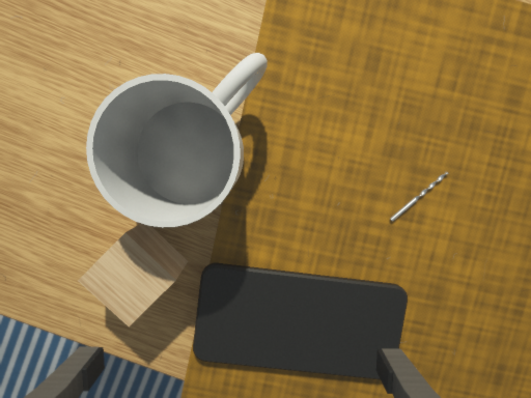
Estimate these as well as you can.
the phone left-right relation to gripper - Right
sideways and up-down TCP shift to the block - Left 7.0 centimetres / up 0.7 centimetres
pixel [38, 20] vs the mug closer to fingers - The mug
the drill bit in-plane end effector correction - Right 11.7 centimetres / up 4.5 centimetres
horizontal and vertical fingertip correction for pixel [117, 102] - Left 6.5 centimetres / up 10.5 centimetres
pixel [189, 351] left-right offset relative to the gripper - Left 4.7 centimetres
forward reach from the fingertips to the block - 7.9 centimetres
